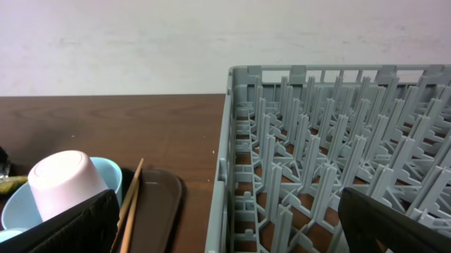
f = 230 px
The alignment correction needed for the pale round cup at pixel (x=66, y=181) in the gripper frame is 0.158 m to the left and 0.074 m down.
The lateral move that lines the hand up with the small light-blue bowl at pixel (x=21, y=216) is 0.228 m to the left.
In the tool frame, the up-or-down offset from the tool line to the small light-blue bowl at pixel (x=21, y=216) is 0.129 m down.
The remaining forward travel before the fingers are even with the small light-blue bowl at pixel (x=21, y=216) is 0.116 m.
